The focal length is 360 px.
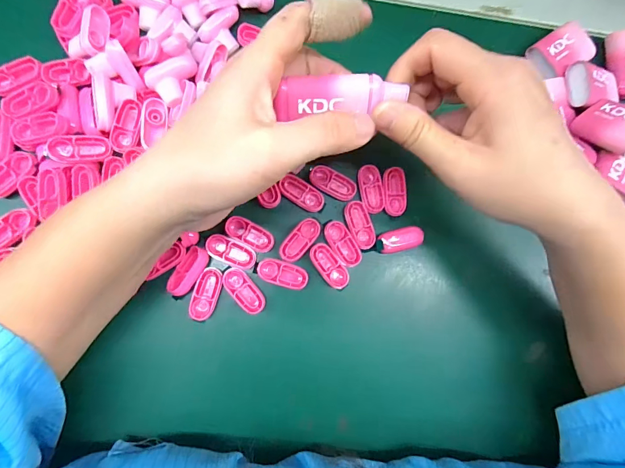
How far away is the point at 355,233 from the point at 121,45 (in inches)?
7.62

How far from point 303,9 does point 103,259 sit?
14.7cm

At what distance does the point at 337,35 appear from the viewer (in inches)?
7.14

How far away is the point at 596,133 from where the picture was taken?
25.1cm

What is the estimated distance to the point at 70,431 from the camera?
0.233m

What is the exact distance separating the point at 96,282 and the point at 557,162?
21.7 centimetres

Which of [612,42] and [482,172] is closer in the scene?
[482,172]

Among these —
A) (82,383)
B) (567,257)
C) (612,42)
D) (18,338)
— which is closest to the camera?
(18,338)

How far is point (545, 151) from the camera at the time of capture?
16.1cm

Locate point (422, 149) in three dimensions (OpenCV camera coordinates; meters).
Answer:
(0.056, -0.043, 0.183)

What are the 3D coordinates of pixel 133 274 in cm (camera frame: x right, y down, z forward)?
(-8.8, 2.0, 17.6)

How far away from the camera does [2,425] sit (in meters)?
0.153

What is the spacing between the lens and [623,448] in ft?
0.655

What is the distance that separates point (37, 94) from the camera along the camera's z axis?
218 mm

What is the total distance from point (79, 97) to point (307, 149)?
0.578ft

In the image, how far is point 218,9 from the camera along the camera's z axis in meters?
0.243

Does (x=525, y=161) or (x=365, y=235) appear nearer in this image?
(x=525, y=161)

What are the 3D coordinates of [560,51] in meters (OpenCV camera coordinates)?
(0.188, -0.138, 0.271)

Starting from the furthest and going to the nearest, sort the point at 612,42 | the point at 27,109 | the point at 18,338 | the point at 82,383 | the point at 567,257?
the point at 612,42 → the point at 82,383 → the point at 27,109 → the point at 567,257 → the point at 18,338

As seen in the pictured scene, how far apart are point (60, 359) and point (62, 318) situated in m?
0.034

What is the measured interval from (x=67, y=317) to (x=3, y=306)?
24mm

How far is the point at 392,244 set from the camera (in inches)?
9.74

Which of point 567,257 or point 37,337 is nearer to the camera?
point 37,337
